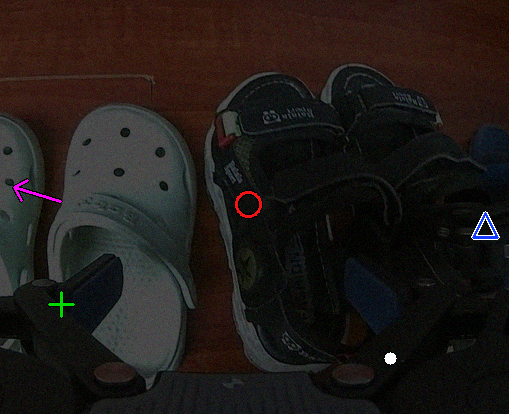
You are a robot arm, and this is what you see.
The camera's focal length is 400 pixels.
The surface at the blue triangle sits 16.1 cm from the camera.
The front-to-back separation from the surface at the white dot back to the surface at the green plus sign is 2.5 cm.
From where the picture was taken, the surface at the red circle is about 21.6 cm away.
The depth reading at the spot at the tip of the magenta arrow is 20.0 cm.
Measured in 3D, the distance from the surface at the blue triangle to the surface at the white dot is 12.3 cm.
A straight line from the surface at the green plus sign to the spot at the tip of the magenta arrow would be 14.1 cm long.
